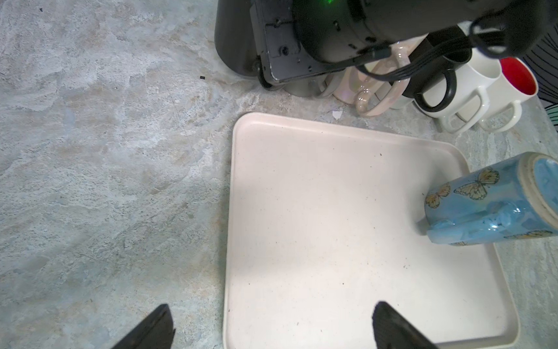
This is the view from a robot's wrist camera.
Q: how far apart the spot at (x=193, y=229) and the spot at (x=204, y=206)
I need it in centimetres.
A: Approx. 2.6 centimetres.
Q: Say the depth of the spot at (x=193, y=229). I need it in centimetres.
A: Approx. 22.9 centimetres.
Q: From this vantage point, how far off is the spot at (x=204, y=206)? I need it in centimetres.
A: Approx. 24.0 centimetres.
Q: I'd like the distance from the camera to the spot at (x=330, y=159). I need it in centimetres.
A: Approx. 31.1 centimetres.
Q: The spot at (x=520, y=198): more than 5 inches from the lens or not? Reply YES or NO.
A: YES.
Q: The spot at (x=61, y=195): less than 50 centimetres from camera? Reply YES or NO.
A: YES.
